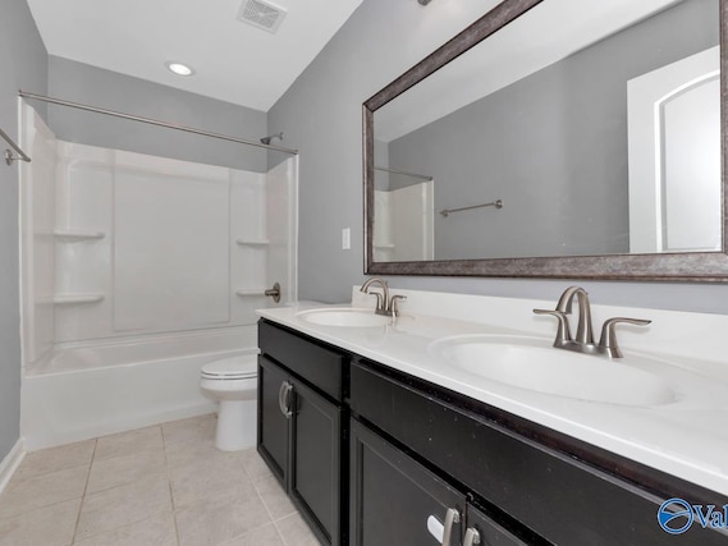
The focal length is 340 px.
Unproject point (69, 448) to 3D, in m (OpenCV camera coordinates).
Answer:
(-1.54, 0.92, 1.87)

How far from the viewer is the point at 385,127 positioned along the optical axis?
164 cm

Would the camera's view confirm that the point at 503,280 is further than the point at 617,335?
Yes

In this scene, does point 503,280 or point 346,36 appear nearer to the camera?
point 503,280

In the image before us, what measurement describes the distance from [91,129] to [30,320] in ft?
4.69

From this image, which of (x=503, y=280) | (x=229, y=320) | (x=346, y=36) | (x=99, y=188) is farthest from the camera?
(x=229, y=320)

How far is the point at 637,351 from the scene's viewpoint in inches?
30.5

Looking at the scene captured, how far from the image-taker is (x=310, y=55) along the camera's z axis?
2249 mm

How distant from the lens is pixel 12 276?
5.60ft

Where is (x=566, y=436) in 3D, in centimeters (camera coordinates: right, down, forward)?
(28, 23, 46)

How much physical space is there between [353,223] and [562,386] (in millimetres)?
1318

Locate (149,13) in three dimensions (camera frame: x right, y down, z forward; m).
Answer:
(-1.17, -1.42, 1.92)

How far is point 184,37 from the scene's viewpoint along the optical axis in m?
2.12

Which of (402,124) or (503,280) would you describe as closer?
(503,280)

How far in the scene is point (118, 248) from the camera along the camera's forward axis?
2.59 meters

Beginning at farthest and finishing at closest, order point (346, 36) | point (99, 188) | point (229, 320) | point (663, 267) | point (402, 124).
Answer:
point (229, 320) → point (99, 188) → point (346, 36) → point (402, 124) → point (663, 267)

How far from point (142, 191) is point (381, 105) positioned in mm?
2048

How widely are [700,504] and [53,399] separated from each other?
2.54 meters

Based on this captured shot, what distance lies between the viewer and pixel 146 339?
2668mm

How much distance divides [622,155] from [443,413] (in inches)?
31.5

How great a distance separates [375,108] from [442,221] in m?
0.74

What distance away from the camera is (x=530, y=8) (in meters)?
1.02

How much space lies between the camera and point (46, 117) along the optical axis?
2366 mm
